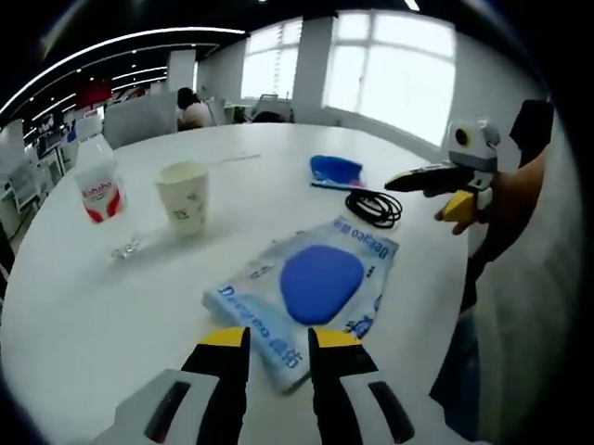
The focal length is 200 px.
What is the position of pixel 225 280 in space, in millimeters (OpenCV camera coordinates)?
(-65, 50, 188)

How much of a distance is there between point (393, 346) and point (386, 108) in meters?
2.597

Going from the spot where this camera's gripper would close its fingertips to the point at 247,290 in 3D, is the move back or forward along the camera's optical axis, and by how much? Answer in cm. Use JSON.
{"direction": "forward", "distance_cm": 5.2}

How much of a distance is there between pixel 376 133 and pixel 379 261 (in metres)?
2.473

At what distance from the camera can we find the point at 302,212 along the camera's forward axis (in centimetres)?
30.2

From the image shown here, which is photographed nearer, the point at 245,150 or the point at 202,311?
the point at 202,311

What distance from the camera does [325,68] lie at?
2109 mm

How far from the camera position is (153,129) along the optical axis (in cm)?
74.9

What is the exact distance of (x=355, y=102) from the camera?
2154 millimetres

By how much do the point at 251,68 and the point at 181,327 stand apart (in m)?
4.688

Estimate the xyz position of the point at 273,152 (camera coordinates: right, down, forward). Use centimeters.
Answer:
(-4.7, -21.8, 51.5)

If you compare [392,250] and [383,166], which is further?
[383,166]

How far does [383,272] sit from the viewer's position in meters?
0.222

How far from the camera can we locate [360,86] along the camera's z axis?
197.8cm

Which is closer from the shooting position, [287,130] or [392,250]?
[392,250]

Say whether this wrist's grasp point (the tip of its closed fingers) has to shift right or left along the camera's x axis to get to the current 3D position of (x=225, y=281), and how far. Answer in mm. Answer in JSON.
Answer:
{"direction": "left", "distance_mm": 62}

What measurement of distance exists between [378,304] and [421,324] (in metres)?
0.062

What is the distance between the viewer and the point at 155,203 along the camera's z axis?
28.9cm

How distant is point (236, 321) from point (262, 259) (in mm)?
84

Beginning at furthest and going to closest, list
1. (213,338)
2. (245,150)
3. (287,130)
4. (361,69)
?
(361,69)
(287,130)
(245,150)
(213,338)

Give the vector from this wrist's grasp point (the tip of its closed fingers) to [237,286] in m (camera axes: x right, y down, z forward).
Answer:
(-0.047, 0.002, 0.051)

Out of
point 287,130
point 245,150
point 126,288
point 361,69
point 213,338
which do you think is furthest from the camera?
point 361,69

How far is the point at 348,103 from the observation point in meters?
2.249

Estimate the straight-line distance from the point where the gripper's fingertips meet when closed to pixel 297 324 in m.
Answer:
0.052

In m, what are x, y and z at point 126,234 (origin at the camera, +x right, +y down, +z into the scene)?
(-0.249, 0.004, 0.224)

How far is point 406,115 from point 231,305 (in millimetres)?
2520

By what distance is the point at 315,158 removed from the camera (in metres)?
0.433
